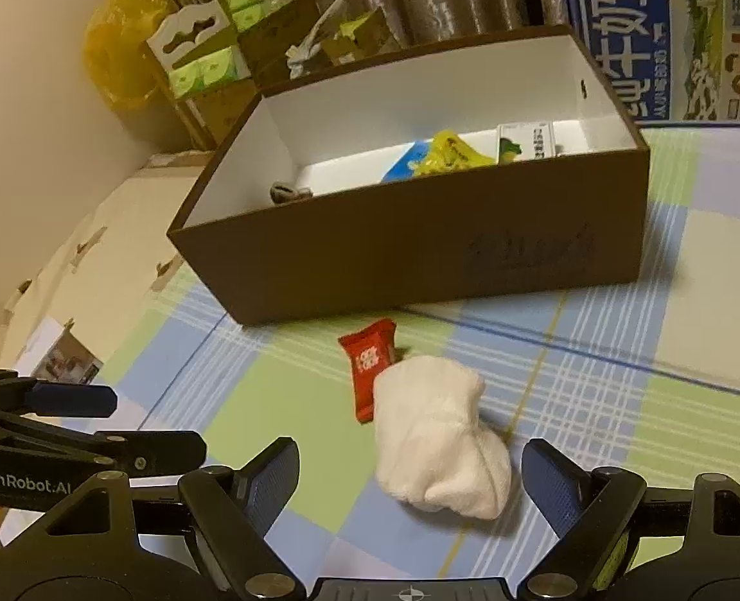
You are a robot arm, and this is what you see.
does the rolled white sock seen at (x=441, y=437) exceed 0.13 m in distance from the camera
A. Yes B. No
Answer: A. Yes
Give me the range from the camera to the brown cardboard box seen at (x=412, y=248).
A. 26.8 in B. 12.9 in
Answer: B. 12.9 in
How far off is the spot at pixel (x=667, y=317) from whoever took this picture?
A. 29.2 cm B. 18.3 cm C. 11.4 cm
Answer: A. 29.2 cm
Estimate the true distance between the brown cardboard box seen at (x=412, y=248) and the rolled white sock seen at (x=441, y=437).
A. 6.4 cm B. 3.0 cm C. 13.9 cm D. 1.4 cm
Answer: C. 13.9 cm
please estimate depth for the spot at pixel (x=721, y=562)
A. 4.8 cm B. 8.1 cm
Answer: A. 4.8 cm
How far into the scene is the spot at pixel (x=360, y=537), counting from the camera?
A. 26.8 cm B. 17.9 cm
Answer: A. 26.8 cm
